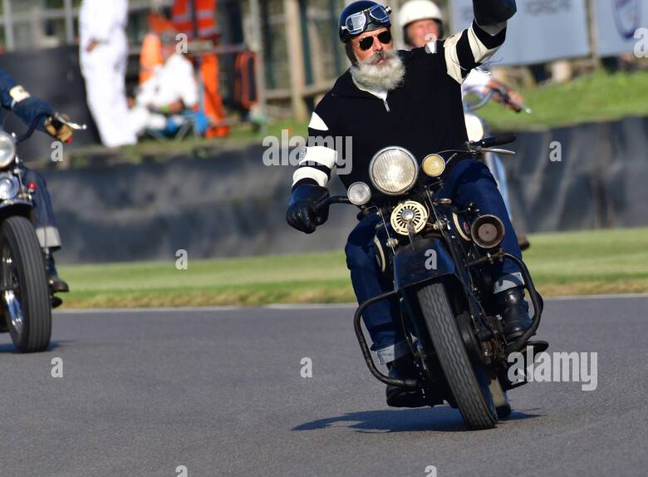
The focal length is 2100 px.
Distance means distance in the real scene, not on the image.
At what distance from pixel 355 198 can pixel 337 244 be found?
456 inches

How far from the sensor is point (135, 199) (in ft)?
64.4

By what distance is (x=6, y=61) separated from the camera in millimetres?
24353

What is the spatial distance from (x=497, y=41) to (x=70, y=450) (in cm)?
244

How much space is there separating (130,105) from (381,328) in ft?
57.5

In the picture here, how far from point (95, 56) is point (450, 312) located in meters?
16.5

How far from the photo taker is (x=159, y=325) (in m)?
14.4

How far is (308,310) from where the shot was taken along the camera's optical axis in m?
14.9

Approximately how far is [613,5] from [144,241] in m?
9.25

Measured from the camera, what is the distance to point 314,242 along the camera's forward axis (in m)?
19.8

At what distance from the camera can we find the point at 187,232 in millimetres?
19635

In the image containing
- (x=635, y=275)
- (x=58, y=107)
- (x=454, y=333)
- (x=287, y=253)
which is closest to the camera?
(x=454, y=333)

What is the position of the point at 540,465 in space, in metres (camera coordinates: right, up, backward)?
(0.76, -0.80, -7.38)

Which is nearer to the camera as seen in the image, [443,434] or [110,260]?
[443,434]

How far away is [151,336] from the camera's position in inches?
534

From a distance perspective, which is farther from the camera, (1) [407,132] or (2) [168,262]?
(2) [168,262]

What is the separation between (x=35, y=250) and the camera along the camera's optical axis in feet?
39.4

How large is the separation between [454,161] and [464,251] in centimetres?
39

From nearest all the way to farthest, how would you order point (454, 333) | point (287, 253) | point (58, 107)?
point (454, 333) → point (287, 253) → point (58, 107)

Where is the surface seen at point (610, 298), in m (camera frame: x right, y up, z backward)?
(1.94, -0.41, -14.28)

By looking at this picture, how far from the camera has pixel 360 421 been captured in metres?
9.19

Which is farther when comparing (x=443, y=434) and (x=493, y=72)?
(x=493, y=72)

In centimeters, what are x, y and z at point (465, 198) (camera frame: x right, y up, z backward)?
(58, 16, -853)
